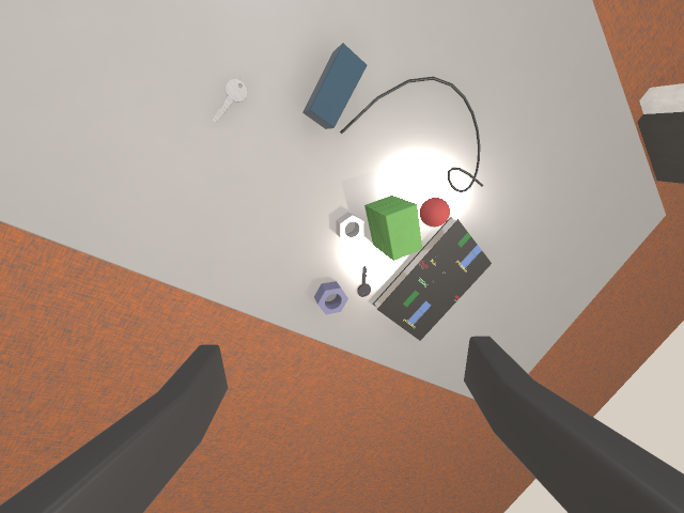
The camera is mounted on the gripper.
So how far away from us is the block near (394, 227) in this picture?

12.4 inches.

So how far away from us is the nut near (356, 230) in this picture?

14.1 inches.

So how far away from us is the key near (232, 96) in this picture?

10.4 inches.

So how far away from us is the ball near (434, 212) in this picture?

14.0 inches.

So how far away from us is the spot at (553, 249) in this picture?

20.7 inches.

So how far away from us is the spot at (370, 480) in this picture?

82.2 inches.

